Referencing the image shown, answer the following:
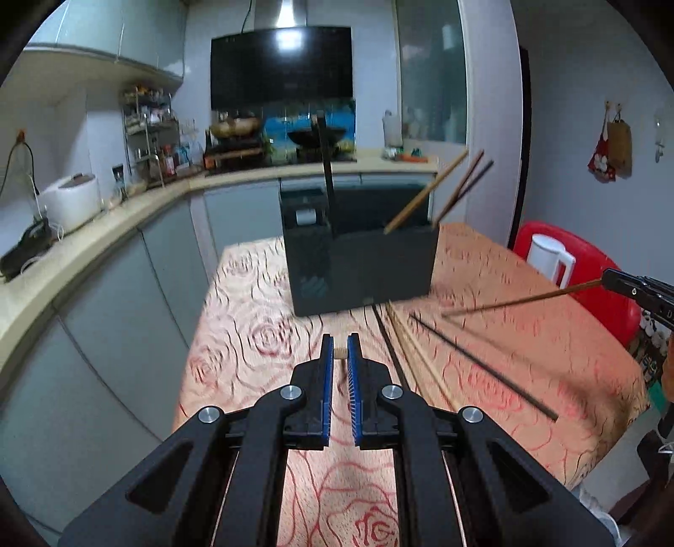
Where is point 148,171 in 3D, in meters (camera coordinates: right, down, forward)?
(-0.963, -0.557, 0.989)

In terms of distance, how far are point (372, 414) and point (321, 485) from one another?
0.158 meters

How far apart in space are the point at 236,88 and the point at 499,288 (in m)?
1.589

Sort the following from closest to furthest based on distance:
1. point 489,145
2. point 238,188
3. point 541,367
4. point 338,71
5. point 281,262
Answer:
1. point 541,367
2. point 281,262
3. point 489,145
4. point 238,188
5. point 338,71

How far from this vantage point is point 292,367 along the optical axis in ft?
0.919

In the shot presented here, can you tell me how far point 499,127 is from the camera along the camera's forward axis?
30.88 inches

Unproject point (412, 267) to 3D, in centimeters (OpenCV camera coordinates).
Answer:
(10.6, -1.6, 35.3)

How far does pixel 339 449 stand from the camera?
0.636ft

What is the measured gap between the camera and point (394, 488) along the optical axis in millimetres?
157

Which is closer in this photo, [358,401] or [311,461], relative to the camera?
[358,401]

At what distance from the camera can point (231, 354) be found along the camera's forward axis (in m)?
0.296

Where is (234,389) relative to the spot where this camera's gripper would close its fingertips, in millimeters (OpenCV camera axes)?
(-111, 85, 120)

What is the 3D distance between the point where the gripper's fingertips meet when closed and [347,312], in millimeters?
235

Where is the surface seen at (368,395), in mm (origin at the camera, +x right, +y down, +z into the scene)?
(11, 39, 80)

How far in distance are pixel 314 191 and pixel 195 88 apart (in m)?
1.614

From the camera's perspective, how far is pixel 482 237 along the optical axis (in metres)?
0.592

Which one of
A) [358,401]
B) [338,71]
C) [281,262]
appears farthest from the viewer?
[338,71]

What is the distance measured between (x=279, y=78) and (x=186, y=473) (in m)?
1.650

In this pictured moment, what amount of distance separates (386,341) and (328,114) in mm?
1558

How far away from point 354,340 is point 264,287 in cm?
33.5

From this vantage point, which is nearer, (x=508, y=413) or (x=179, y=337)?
(x=508, y=413)

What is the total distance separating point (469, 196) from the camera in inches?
37.03

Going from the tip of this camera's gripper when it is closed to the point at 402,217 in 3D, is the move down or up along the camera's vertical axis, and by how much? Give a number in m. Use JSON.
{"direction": "up", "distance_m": 0.110}

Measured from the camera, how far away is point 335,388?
0.835ft

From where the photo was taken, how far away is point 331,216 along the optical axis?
288 mm

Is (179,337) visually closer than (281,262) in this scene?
No

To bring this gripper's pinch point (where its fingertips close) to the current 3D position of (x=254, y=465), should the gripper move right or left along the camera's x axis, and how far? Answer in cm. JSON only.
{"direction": "left", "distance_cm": 2.0}
